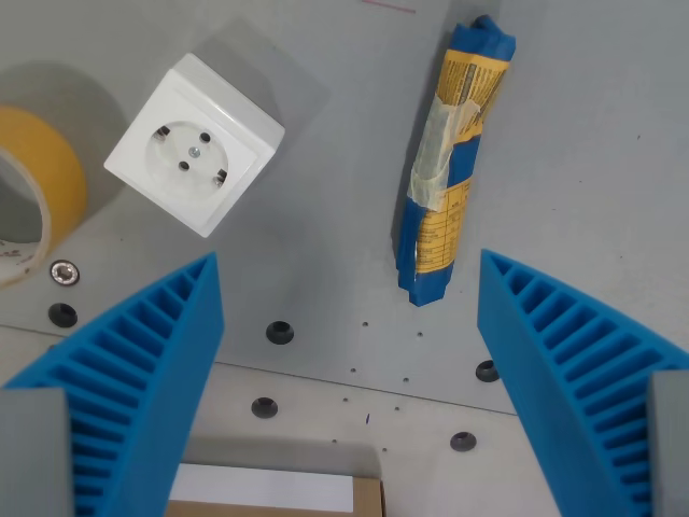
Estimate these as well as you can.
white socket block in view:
1
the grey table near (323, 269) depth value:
400 mm
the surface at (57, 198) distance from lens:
341 mm
